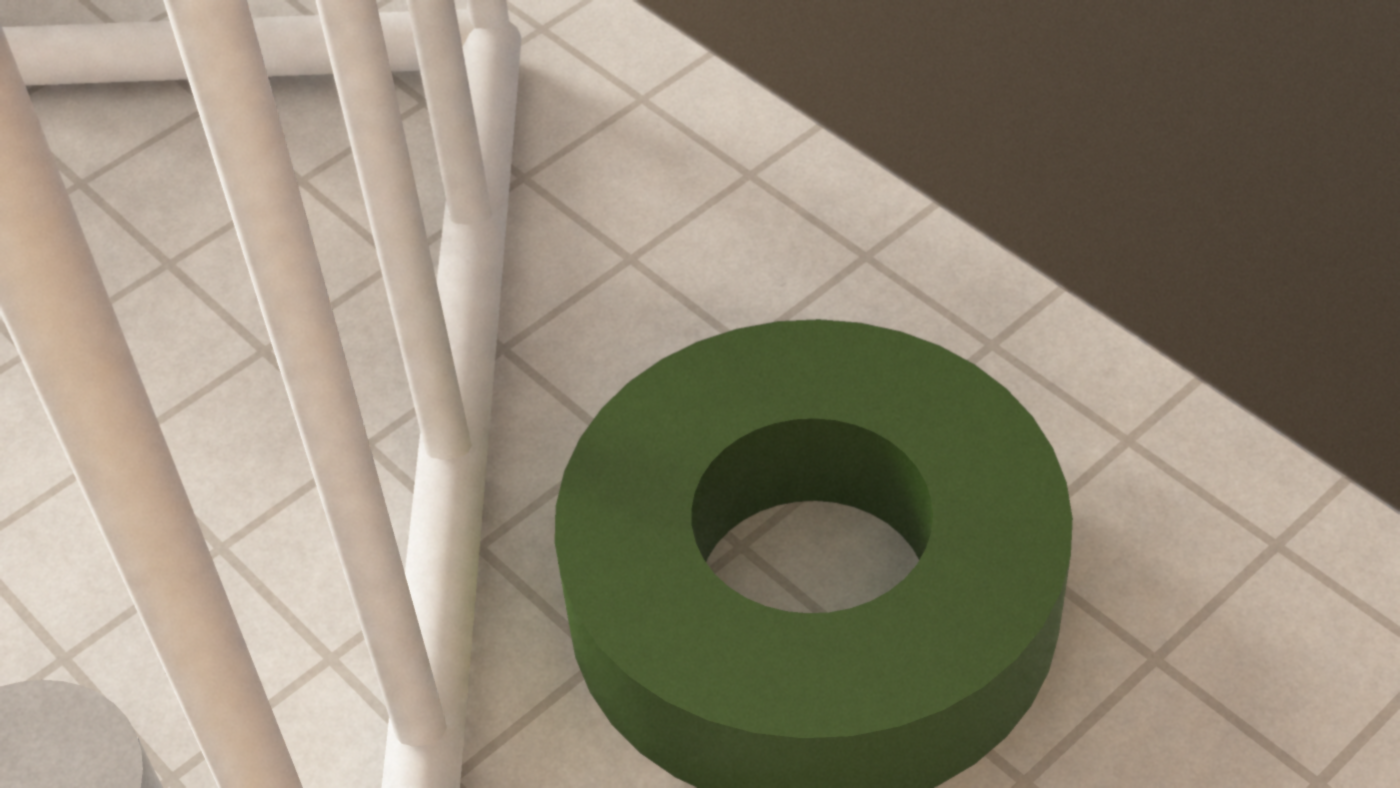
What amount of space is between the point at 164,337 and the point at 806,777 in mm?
131

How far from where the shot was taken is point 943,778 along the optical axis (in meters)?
0.271

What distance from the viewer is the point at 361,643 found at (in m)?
0.290

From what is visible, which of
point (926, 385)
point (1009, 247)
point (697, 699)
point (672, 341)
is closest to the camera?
point (697, 699)

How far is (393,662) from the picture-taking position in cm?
25.1

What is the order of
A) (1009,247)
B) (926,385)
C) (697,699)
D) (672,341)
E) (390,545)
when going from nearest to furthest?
(390,545)
(697,699)
(926,385)
(672,341)
(1009,247)

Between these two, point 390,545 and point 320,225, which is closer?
point 390,545

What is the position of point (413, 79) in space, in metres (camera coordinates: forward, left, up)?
(0.365, 0.050, 0.055)

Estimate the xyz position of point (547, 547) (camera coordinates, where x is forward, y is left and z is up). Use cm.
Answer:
(29.9, 2.2, -2.2)

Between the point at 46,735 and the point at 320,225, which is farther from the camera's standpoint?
the point at 320,225

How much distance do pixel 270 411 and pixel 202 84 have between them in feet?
0.467

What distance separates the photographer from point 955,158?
2.650ft

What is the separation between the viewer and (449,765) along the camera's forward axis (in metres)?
0.266

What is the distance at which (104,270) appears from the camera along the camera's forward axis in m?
0.339

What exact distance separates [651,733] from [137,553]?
125mm

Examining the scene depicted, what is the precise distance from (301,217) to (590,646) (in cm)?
9.2

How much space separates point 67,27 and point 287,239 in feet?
0.609

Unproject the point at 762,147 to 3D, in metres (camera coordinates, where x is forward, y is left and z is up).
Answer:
(0.349, -0.010, 0.041)

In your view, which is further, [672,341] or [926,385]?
[672,341]

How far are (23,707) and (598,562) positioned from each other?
7.4 centimetres

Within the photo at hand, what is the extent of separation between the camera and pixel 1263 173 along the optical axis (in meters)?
0.682

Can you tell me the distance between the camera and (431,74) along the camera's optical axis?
0.989ft

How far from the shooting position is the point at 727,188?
0.344 metres
